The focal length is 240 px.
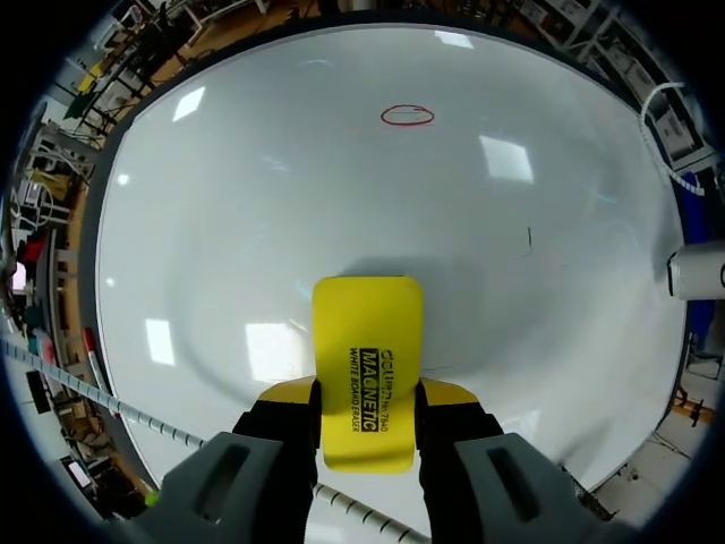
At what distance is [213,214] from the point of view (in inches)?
5.39

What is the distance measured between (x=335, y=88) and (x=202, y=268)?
161mm

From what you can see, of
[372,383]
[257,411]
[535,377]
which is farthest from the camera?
[535,377]

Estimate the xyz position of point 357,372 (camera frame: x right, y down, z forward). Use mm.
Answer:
(-4, 39, 92)

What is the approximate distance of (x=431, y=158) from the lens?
130 mm

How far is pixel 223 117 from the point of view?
5.58 inches

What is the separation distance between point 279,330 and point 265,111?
0.16 meters

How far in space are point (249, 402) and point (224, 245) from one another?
0.349 feet

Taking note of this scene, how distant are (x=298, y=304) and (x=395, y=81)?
17.4cm

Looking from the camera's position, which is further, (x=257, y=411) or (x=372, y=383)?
(x=372, y=383)

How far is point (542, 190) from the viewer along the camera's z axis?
12.5 centimetres

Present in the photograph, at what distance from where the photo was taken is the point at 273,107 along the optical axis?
13.9cm

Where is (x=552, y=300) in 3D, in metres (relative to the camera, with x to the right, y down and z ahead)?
(0.121, 0.015, 0.122)

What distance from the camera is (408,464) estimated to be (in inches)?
3.46

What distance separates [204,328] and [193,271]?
4.1cm

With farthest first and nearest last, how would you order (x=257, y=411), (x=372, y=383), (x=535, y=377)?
1. (x=535, y=377)
2. (x=372, y=383)
3. (x=257, y=411)

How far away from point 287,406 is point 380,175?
0.415ft

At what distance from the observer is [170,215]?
14.0cm

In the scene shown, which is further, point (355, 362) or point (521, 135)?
point (521, 135)

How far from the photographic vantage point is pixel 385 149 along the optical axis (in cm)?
13.2

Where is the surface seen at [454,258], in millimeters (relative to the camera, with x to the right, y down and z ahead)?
(48, -10, 127)

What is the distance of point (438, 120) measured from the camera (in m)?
0.13

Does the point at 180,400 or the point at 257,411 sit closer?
the point at 257,411
